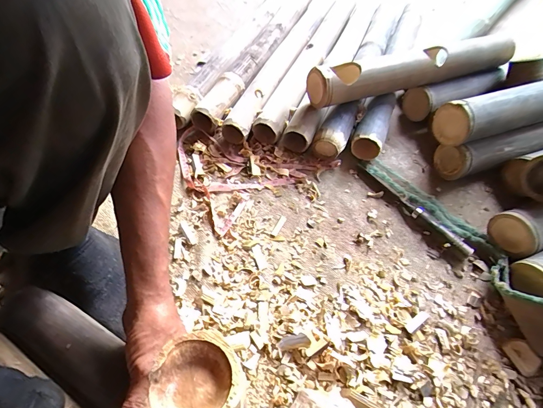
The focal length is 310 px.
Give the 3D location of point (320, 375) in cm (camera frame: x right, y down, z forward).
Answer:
(6.5, 22.7, 41.6)

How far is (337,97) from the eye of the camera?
0.605m

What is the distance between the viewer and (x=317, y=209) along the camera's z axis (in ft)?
1.835

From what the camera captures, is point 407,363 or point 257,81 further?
point 257,81

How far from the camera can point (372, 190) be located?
588 mm

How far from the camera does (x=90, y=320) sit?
1.272 feet

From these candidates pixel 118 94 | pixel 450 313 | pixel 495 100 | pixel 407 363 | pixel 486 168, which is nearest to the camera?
pixel 118 94

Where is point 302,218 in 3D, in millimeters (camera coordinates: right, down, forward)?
(53, 26, 548)

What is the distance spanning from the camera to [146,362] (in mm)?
304

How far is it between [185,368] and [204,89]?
598 mm

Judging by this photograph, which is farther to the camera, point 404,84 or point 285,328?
point 404,84

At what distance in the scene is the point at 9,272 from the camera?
0.451 m

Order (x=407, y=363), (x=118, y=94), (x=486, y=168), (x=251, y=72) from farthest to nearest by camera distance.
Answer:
(x=251, y=72) → (x=486, y=168) → (x=407, y=363) → (x=118, y=94)

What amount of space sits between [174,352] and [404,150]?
2.029 ft

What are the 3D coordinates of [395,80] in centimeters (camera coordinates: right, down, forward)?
(23.1, -22.9, 58.6)

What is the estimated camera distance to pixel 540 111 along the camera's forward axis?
58.7 centimetres

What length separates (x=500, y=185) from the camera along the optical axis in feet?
1.985

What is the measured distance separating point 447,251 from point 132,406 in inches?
19.35

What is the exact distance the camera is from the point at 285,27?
0.791 meters

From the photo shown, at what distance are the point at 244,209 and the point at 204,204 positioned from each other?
0.228 feet

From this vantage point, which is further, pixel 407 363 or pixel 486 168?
pixel 486 168

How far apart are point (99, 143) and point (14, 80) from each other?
55 millimetres
